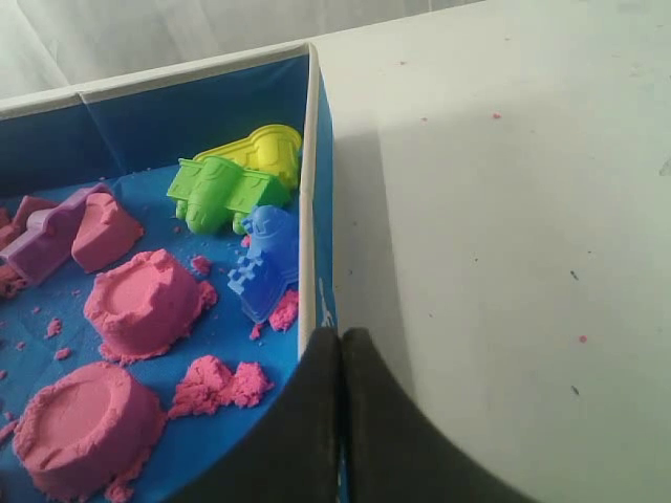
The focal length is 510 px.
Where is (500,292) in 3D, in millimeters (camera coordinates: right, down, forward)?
(88, 34, 275)

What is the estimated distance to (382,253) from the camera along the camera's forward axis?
31.5cm

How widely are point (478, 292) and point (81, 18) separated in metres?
0.603

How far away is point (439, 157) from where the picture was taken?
0.386 metres

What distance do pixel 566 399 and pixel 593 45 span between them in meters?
0.383

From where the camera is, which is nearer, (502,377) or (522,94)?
(502,377)

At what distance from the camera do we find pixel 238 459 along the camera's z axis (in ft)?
0.226

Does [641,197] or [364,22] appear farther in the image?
[364,22]

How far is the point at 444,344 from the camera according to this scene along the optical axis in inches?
10.06

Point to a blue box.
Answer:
(314,190)

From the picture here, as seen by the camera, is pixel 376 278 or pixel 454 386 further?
pixel 376 278

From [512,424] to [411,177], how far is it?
195 mm

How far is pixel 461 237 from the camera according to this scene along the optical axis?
314 millimetres

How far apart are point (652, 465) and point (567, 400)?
0.037 m

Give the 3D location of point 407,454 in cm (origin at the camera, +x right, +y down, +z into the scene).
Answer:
(1.0, 3.0, 6.9)

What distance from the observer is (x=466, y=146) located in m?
0.391

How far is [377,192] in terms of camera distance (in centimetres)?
36.5

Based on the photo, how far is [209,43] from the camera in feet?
2.176
